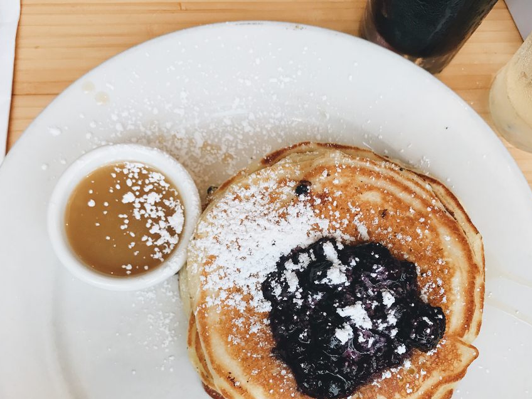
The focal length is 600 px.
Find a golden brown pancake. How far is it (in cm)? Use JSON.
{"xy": [347, 219], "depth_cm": 29.0}
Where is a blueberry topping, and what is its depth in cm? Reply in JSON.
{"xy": [347, 315], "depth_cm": 26.3}
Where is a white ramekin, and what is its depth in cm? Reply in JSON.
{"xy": [93, 165], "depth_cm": 30.6}
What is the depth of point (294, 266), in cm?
27.8
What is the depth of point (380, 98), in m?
0.334
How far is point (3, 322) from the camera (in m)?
0.309
